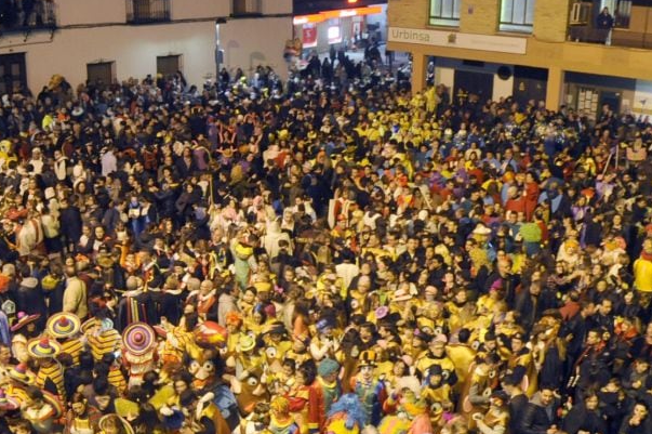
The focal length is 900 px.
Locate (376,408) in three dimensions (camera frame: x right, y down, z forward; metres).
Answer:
(0.58, 2.17, 10.12)

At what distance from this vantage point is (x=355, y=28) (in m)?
52.4

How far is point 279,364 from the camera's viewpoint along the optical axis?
9997mm

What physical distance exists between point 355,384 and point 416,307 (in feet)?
6.34

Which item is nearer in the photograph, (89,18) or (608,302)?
(608,302)

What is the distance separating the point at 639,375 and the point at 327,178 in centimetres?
970

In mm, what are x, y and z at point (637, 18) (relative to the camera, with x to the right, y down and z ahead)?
(10100, -6395, 29710)

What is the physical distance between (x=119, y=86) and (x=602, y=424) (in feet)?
81.5

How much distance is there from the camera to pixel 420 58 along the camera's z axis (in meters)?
34.6

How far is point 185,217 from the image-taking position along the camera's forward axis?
17561 mm

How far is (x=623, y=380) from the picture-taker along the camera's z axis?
10585 mm

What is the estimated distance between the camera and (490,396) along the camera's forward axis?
9907 millimetres

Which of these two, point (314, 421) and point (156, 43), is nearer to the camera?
point (314, 421)

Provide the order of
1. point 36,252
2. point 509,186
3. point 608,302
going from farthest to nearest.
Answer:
point 509,186 > point 36,252 > point 608,302

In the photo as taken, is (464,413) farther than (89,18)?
No

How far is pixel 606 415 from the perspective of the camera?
9.78 meters

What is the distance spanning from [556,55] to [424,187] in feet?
49.1

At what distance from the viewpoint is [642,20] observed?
29597mm

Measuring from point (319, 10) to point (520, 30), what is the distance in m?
21.6

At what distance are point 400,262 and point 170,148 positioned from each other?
9.00 meters

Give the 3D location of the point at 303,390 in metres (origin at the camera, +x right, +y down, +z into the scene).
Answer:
(-0.25, 1.88, 9.70)

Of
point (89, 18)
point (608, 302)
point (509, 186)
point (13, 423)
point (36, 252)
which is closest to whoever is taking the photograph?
point (13, 423)

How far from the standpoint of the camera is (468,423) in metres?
8.87
